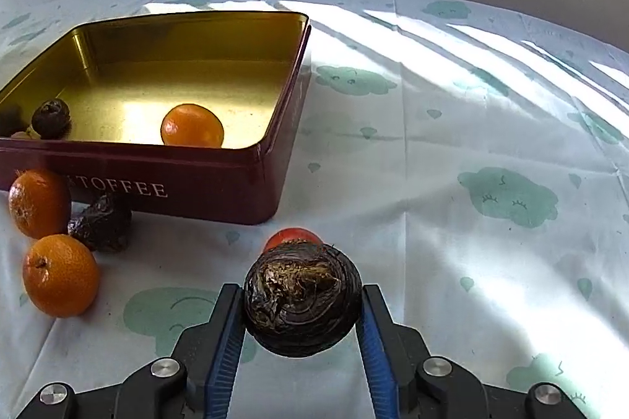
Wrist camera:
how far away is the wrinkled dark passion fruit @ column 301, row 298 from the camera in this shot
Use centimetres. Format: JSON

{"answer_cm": 10.6}

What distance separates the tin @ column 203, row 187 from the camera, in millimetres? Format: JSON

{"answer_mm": 185}

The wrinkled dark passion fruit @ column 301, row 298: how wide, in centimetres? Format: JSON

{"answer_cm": 3.6}

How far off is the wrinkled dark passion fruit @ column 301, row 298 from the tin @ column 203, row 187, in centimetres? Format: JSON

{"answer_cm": 9.9}

